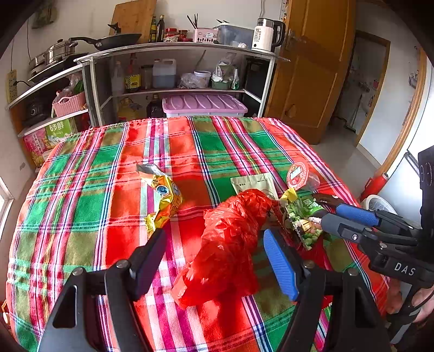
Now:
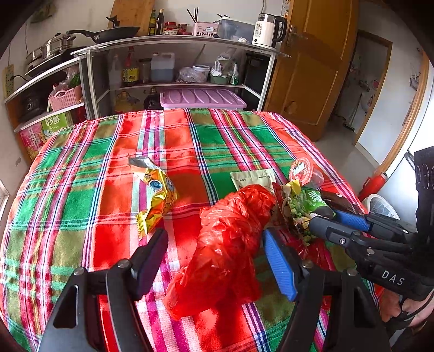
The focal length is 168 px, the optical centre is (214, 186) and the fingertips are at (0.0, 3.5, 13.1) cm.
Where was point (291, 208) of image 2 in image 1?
[289, 212]
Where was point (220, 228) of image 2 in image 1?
[222, 227]
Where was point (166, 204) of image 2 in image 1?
[173, 207]
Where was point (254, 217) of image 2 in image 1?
[252, 218]
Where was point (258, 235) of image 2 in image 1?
[256, 234]
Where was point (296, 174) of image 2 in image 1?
[292, 178]
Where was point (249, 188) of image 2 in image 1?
[247, 192]
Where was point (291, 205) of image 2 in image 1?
[289, 210]
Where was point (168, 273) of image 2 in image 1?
[175, 269]
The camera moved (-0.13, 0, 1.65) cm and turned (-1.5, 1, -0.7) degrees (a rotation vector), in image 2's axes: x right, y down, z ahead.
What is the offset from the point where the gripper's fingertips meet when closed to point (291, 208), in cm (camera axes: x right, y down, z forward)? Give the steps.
Same point in image 1: (289, 212)
Lens distortion: small
Without the rotation = (289, 212) rotated by (1.5, -1, 0.7) degrees = (285, 208)
Disparity in x = 285 - 291 = -6 px, too small to triangulate
Depth ≈ 14.9 cm
Right of the camera ≈ 7.4 cm
Down from the camera ≈ 2.2 cm
From the fingertips = (right, down, depth) - fingertips = (7.4, 2.2, 14.9) - (0.0, 3.5, 13.1) = (7.4, -1.3, 1.8) cm
Is that point where the fingertips would close? no
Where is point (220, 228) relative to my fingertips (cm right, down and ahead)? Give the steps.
Same point in image 1: (222, 227)
Lens distortion: small
Without the rotation = (222, 227) rotated by (1.5, -1, 0.7) degrees = (219, 222)
Disparity in y = 222 - 228 = -6 px, too small to triangulate
Depth ≈ 10.6 cm
Right of the camera = (x - centre x) * depth / focal length = (220 - 214) * 10.6 / 168 = 0.4 cm
Down from the camera = (y - centre y) * depth / focal length = (228 - 186) * 10.6 / 168 = 2.6 cm
From the fingertips = (right, down, depth) - fingertips = (0.4, 2.6, 10.6) - (0.0, 3.5, 13.1) = (0.4, -0.9, -2.5) cm
Is that point where the fingertips would close? maybe
